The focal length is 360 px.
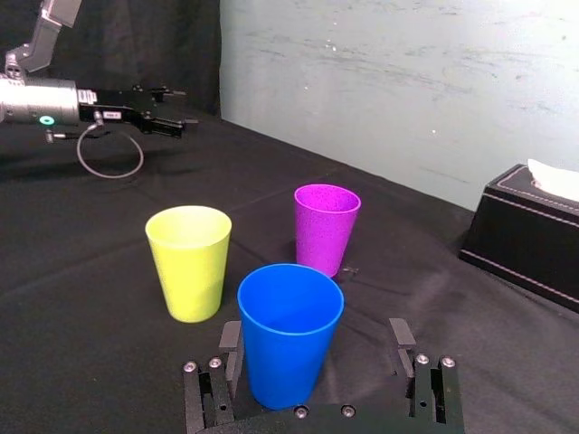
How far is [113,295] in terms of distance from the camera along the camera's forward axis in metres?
0.315

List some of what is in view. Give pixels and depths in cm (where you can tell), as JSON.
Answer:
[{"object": "blue cup", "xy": [289, 330]}, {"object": "yellow-green cup", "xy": [191, 260], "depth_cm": 25.3}]

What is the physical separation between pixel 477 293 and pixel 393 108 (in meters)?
0.611

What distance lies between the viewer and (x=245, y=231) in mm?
433

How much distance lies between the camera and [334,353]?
0.280m

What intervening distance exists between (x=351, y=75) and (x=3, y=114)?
0.748 m

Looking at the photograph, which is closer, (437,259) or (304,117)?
(437,259)

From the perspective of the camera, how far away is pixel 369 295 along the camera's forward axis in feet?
1.138

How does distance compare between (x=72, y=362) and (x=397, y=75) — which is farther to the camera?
(x=397, y=75)

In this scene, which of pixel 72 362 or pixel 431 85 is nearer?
pixel 72 362

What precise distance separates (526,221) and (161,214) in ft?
1.146

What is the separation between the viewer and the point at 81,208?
1.452 ft

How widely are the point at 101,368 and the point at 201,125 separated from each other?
2.183 ft

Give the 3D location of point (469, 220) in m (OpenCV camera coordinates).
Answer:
(0.254, -0.004, 0.512)

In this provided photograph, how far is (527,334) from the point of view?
1.036ft

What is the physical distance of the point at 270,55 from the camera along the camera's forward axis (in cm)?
109.5

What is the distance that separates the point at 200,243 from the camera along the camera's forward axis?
0.307 metres

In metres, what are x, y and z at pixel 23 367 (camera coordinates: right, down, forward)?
(-0.186, 0.100, 0.244)
